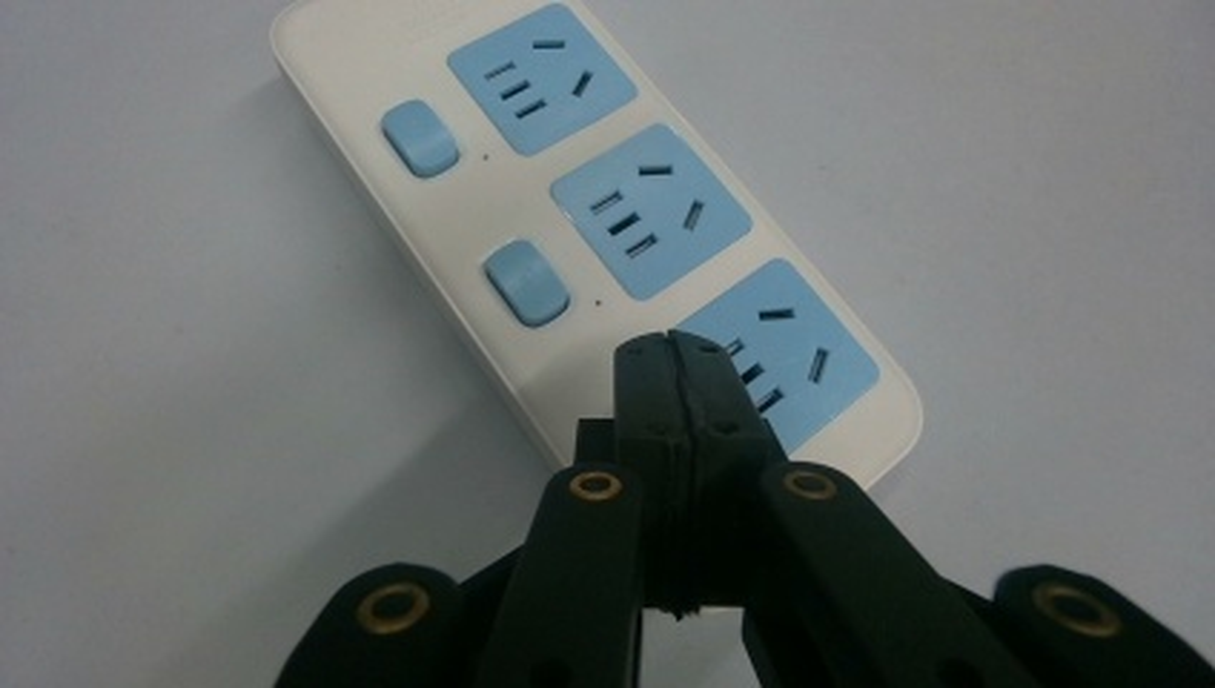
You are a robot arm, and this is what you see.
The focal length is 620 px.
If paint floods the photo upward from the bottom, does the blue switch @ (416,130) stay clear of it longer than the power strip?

yes

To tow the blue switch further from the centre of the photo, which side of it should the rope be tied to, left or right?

left

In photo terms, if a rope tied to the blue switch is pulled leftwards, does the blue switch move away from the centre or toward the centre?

away from the centre

